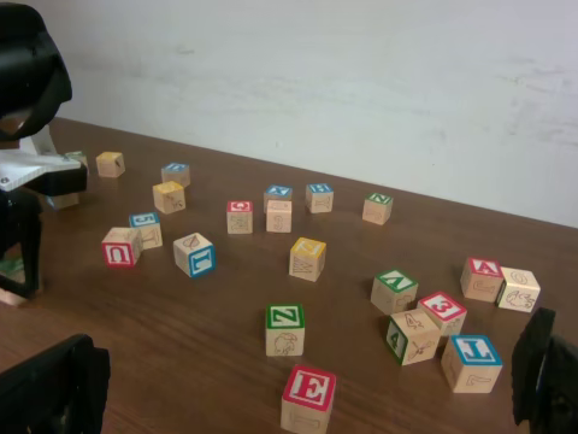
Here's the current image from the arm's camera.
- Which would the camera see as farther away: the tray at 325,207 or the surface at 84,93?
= Tray not visible
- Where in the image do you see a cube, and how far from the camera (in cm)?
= 10,273, 33.9 cm
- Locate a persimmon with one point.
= Not in this picture
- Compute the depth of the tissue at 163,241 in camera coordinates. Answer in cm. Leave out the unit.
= Not in frame
